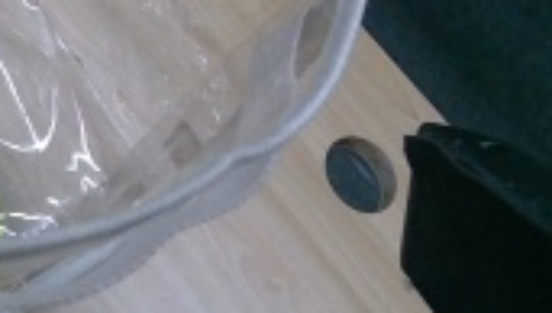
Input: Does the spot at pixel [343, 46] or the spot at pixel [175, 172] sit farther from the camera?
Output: the spot at pixel [175, 172]
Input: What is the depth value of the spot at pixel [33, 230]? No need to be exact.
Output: 13 inches
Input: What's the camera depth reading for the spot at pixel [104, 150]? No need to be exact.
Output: 15 inches
